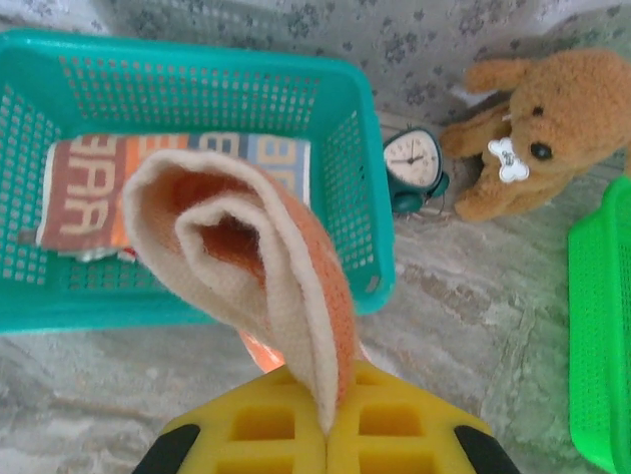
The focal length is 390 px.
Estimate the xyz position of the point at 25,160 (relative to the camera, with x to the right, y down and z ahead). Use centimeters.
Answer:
(-26.6, -7.0, 36.0)

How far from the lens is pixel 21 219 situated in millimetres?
351

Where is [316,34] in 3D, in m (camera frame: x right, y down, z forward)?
(0.001, -0.229, 0.443)

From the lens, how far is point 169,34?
0.47m

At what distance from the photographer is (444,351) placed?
1.509 feet

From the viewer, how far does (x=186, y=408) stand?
384mm

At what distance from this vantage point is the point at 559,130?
35.8cm

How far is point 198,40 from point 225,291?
0.47 metres

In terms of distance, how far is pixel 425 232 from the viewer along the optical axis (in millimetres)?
499

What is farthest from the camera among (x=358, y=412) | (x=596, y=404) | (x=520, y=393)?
(x=520, y=393)

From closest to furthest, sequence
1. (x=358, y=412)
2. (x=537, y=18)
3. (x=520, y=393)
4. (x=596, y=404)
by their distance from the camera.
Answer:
(x=358, y=412) < (x=537, y=18) < (x=596, y=404) < (x=520, y=393)

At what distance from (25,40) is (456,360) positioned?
0.54 meters

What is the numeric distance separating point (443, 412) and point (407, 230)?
1.440 feet

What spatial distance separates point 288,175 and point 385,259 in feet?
0.45

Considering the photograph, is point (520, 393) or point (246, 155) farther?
point (520, 393)

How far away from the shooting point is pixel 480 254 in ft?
1.67

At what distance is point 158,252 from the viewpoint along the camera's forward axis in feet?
0.27

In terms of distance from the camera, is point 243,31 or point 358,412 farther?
point 243,31

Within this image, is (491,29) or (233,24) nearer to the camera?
(491,29)

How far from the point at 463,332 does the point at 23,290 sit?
45.9 centimetres

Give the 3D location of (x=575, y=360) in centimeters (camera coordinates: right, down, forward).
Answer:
(31.8, 15.1, 47.2)

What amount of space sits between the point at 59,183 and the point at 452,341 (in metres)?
0.45

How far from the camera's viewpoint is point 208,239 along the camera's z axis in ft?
0.27
